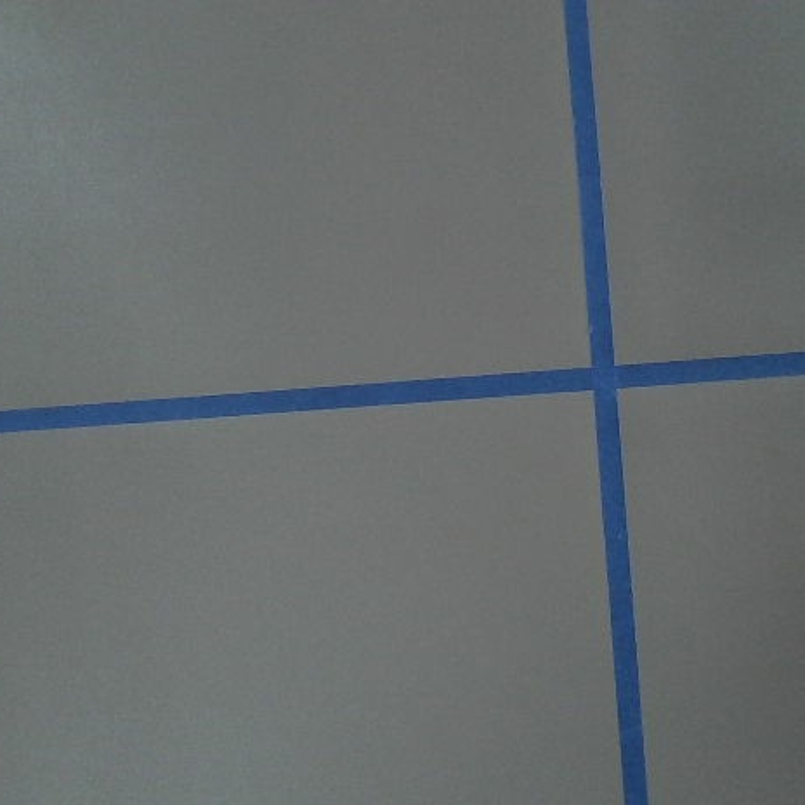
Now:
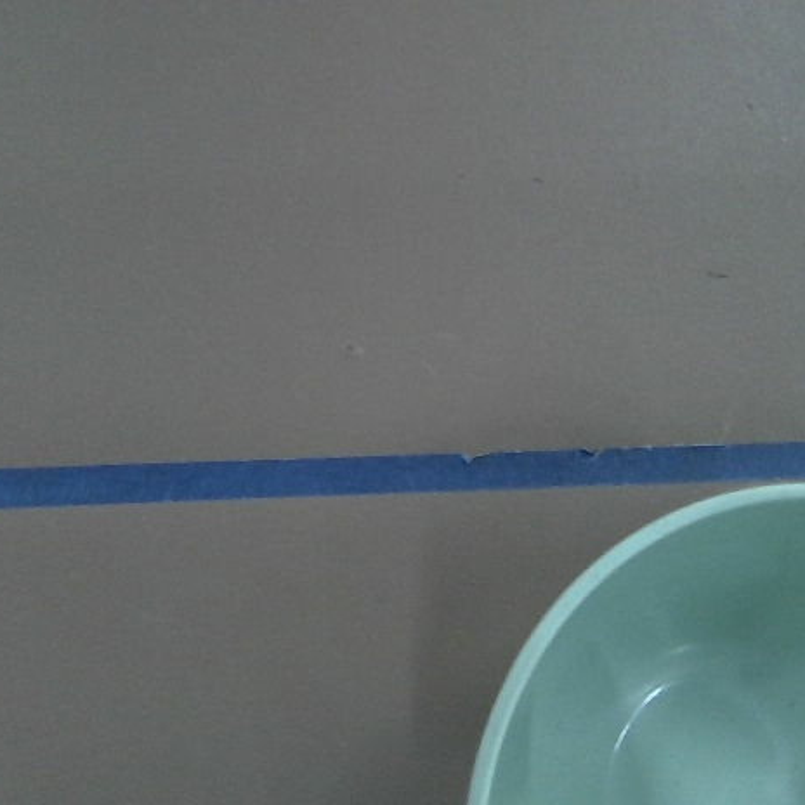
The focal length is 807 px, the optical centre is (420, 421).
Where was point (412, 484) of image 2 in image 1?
out of view
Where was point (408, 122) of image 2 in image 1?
out of view
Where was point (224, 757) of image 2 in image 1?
out of view
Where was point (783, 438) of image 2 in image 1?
out of view
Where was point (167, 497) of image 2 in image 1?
out of view
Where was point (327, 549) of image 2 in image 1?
out of view
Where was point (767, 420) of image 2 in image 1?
out of view
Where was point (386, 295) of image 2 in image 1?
out of view
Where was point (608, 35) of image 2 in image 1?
out of view
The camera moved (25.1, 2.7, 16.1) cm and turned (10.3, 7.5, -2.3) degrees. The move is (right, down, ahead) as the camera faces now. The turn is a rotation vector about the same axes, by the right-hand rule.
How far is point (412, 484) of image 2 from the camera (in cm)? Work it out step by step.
Same point in image 1: out of view, so can't triangulate
Depth ≈ 20.3 cm
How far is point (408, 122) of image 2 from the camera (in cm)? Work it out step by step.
Same point in image 1: out of view, so can't triangulate
Depth ≈ 22.3 cm
